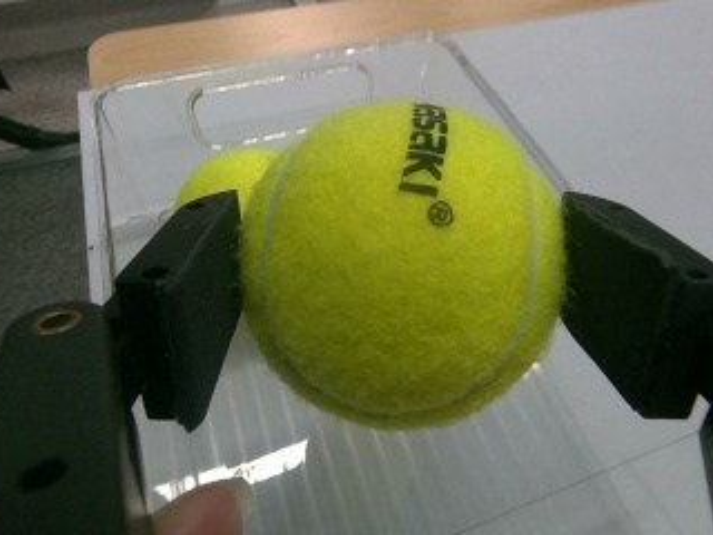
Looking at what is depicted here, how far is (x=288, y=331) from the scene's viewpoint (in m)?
0.094

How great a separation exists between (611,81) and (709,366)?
12.66 inches

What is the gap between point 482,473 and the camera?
186 mm

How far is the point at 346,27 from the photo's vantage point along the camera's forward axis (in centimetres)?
39.7

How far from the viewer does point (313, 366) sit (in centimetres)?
9.4

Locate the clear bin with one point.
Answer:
(119, 168)

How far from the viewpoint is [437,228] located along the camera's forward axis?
0.086 metres

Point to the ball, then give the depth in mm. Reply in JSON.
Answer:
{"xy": [402, 261], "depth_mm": 86}

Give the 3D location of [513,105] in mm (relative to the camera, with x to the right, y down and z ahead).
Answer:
(103, -106, 315)

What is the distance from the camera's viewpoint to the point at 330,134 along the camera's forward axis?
0.096 metres

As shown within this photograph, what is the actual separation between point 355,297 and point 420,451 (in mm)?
124

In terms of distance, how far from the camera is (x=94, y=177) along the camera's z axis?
18.6 cm

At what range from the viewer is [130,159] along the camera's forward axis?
27.6 centimetres

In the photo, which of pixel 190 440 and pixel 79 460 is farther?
pixel 190 440

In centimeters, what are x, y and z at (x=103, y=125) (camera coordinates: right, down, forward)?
(-10.4, -5.8, 20.0)

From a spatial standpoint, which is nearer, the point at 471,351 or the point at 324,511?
the point at 471,351

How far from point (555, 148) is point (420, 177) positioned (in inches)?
9.45

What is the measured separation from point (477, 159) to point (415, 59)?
0.529 feet

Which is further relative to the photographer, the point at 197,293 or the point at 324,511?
the point at 324,511
